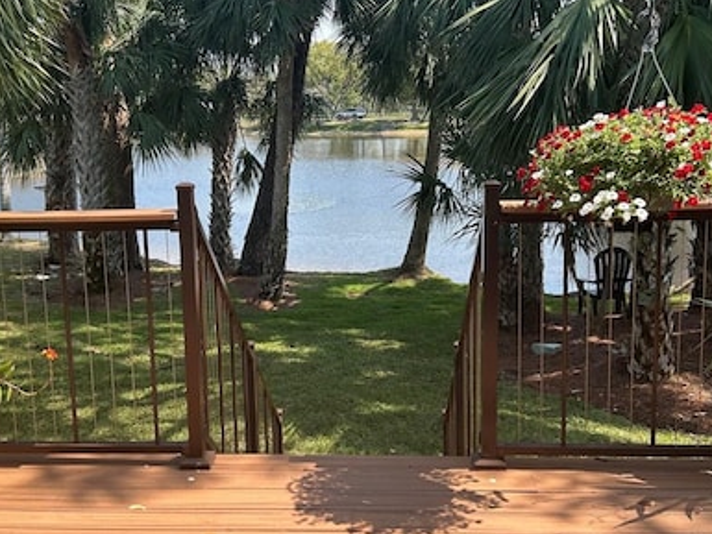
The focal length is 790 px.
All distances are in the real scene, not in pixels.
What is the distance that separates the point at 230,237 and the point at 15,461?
10287mm

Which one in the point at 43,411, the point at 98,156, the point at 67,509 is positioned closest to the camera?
the point at 67,509

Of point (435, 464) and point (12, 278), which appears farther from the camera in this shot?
point (12, 278)

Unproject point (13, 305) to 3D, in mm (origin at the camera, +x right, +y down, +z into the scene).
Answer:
(-4598, 522, 10345)

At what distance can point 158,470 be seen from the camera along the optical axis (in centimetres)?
294

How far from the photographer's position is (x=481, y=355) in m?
3.03

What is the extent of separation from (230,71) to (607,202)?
30.4 feet

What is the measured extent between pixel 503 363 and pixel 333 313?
2980mm

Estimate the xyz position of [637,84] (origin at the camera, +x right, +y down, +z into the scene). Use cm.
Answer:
(186, -122, 530)

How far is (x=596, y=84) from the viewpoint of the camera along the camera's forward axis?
5.48m

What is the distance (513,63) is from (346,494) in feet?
12.2

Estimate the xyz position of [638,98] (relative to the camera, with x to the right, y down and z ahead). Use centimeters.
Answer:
(186, -111, 525)

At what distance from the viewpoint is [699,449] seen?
303 cm

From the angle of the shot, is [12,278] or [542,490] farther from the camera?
[12,278]

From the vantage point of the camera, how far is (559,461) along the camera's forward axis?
3017 millimetres

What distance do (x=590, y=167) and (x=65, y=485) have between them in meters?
2.17

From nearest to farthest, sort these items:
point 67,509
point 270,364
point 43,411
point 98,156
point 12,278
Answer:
point 67,509
point 43,411
point 270,364
point 98,156
point 12,278

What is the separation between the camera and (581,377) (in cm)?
752

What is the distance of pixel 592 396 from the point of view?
7.19m

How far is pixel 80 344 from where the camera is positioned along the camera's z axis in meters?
8.69

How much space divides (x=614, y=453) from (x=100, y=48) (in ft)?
28.7

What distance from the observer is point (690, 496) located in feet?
8.97

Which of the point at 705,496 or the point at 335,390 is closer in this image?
the point at 705,496
